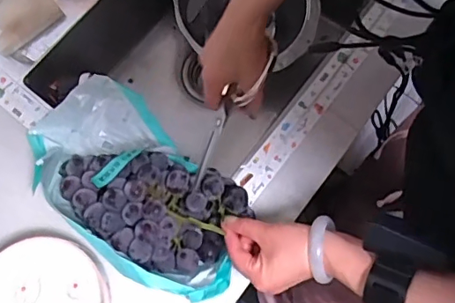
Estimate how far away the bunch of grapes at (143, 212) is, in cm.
55.7
